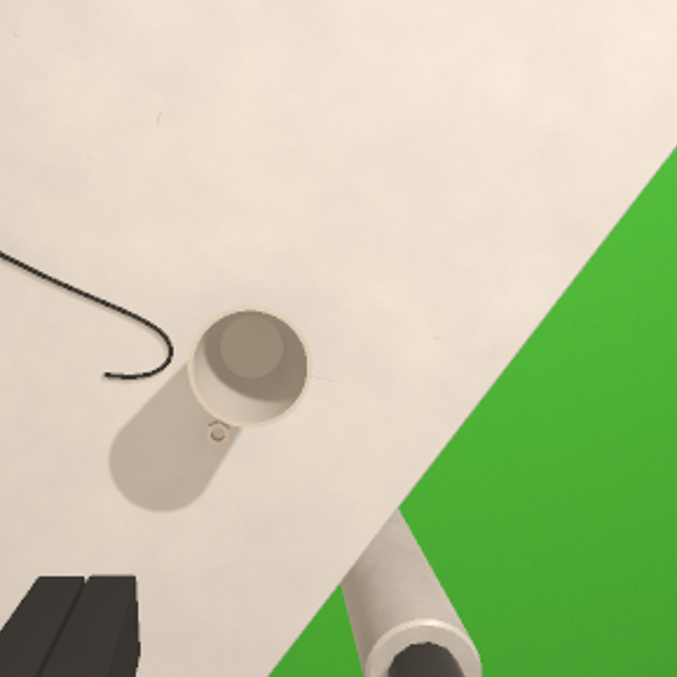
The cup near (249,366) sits 0.410 meters from the camera.
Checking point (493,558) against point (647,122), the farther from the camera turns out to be point (493,558).
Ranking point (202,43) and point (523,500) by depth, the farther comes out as point (523,500).
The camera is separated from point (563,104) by 0.421 meters.
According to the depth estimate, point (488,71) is 0.409 meters from the camera.
